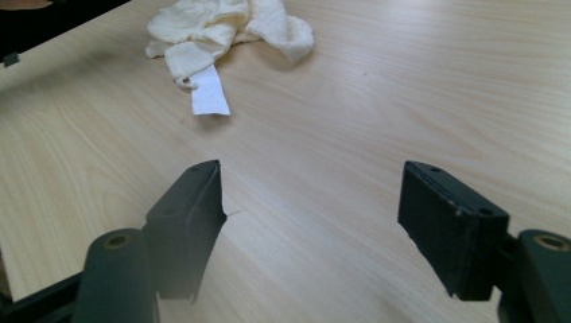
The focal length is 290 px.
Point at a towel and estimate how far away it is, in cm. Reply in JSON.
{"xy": [195, 28], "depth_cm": 33.4}
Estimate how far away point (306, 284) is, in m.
0.143
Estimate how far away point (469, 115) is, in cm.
19.4
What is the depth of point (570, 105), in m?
0.183
